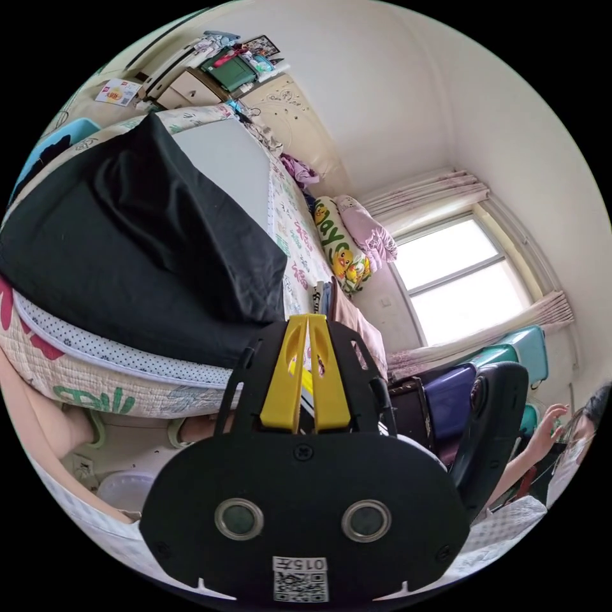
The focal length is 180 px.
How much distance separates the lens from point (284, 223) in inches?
30.81

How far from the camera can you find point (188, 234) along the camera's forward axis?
0.207 meters

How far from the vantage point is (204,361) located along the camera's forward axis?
0.730 ft

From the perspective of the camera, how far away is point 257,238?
0.421 metres

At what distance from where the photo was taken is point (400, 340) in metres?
1.470

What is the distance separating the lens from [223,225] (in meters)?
0.326

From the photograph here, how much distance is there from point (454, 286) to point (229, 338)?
214.9cm

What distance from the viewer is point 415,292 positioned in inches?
67.44

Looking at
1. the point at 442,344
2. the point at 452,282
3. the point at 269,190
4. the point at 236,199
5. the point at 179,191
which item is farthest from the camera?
the point at 452,282

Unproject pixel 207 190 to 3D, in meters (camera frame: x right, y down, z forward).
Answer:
(-0.216, -0.260, 0.297)

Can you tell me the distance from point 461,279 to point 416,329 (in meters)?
0.871

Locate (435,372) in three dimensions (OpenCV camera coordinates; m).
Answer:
(0.947, 0.450, 1.073)

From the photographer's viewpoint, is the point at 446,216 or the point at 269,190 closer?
the point at 269,190

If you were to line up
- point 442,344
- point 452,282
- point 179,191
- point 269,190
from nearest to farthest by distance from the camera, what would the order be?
point 179,191 < point 269,190 < point 442,344 < point 452,282

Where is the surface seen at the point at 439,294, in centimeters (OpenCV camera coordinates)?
(140.5, -17.9, 159.1)

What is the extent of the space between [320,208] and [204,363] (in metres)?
1.770

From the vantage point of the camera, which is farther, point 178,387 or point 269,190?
point 269,190

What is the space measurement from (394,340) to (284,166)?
199.8 cm

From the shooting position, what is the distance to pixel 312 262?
36.76 inches

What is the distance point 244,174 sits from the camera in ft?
1.820

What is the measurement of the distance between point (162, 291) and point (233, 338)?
5.13 inches

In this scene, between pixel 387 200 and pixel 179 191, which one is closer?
pixel 179 191

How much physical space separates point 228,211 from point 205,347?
12.05 inches
